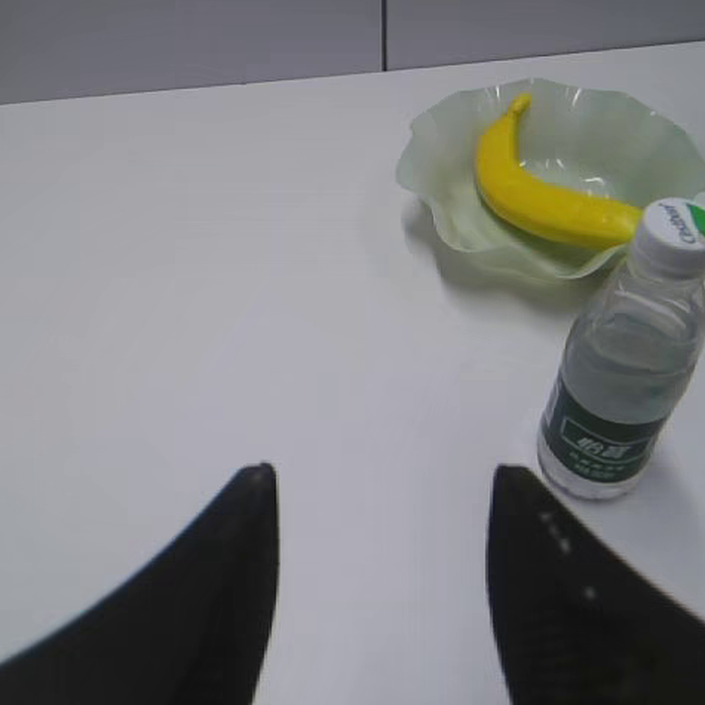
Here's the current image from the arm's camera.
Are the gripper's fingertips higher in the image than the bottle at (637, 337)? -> No
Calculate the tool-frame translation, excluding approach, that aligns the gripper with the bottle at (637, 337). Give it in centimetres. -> 10.7 centimetres to the right and 3.8 centimetres down
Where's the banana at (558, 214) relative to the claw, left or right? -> Right
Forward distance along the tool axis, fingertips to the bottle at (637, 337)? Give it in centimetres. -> 17.9 centimetres
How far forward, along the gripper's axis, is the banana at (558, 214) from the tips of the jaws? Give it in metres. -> 0.381 metres
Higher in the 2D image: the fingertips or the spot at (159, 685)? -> The fingertips
